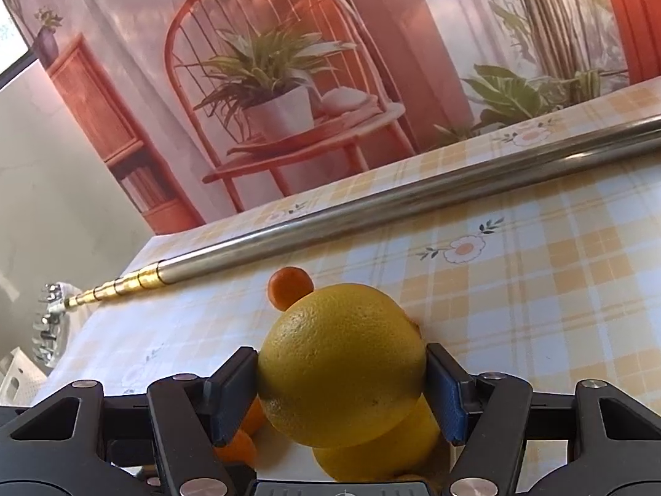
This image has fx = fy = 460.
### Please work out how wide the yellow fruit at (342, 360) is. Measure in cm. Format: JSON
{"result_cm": 4.7}

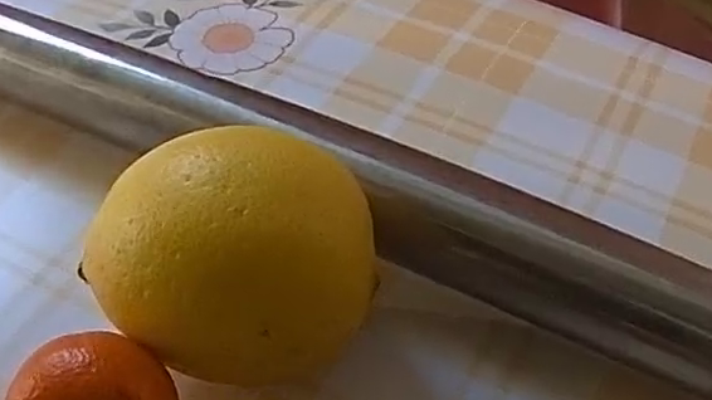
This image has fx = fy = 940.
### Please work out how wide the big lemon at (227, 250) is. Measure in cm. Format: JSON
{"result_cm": 6.0}

